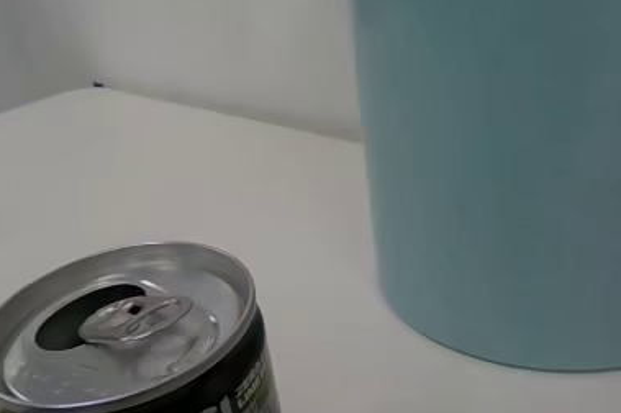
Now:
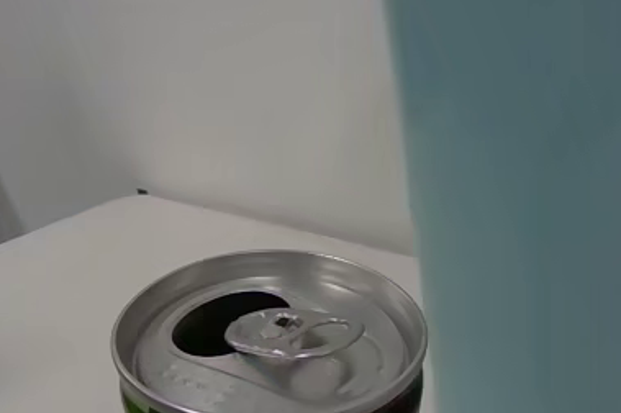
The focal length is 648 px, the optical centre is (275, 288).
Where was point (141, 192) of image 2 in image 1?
[96, 85]
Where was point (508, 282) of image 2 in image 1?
[455, 127]
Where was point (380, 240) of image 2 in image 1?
[340, 129]
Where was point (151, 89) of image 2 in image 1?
out of view
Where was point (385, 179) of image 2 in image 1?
[347, 61]
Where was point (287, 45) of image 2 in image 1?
out of view
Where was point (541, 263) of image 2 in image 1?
[490, 101]
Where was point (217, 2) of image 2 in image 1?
out of view
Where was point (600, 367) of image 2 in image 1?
[547, 222]
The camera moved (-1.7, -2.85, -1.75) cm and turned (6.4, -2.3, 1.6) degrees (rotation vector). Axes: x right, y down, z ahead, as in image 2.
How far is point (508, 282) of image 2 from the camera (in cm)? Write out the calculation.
In image 1: (455, 127)
Lens distortion: small
Without the rotation = (455, 127) rotated by (-6.4, 2.3, -1.6) degrees = (476, 195)
Disparity in y = 195 − 282 = -87 px
Pixels from centre = 195 − 288 = -93 px
Depth = (focal length × move down − pixels from centre × move ahead) ÷ disparity = (648 × (-2.85) − (-93) × (-1.75)) ÷ (-87) = (-1846.8 − 162.75) ÷ (-87) = -2009.55 ÷ (-87) = 23.1 cm
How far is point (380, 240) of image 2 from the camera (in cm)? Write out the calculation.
In image 1: (340, 129)
Lens distortion: small
Without the rotation = (340, 129) rotated by (-6.4, 2.3, -1.6) degrees = (361, 201)
Disparity in y = 201 − 240 = -39 px
Pixels from centre = 201 − 288 = -87 px
Depth = (focal length × move down − pixels from centre × move ahead) ÷ disparity = (648 × (-2.85) − (-87) × (-1.75)) ÷ (-39) = (-1846.8 − 152.25) ÷ (-39) = -1999.05 ÷ (-39) = 51.3 cm
